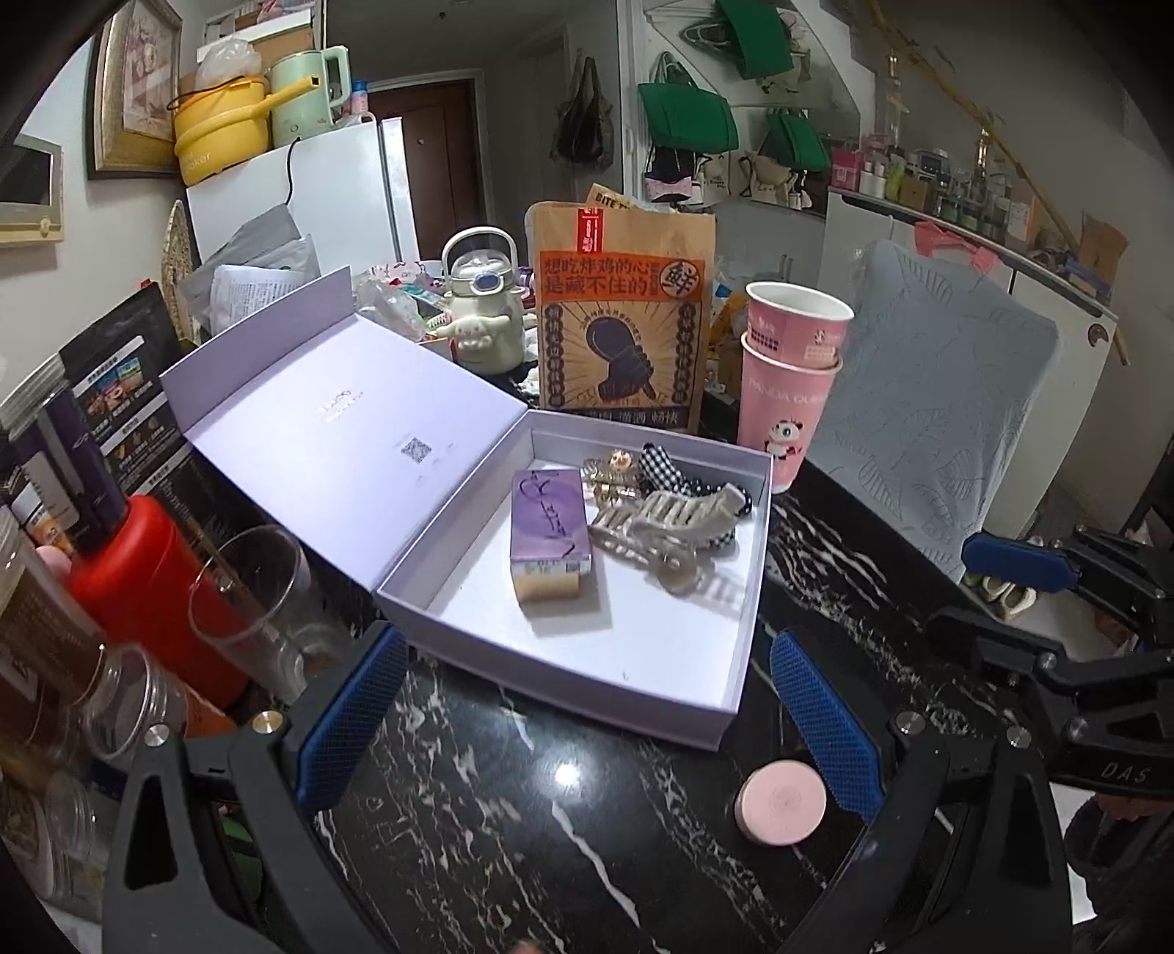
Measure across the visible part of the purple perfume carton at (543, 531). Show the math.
Actual span ≈ 5.0 cm
Edges: (510, 536), (587, 525)
Span in pixels = √((587 - 510)² + (536 - 525)²) = 78 px
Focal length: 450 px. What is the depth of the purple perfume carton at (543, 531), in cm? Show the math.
Depth = focal length × actual span / span in pixels = 450 × 5.0 / 78 = 28.8 cm
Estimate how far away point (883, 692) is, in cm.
23.9
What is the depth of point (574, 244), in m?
0.314
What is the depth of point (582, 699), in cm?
23.9
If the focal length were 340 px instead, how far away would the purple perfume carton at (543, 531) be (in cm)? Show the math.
Depth = focal length × actual span / span in pixels = 340 × 5.0 / 78 = 21.8 cm
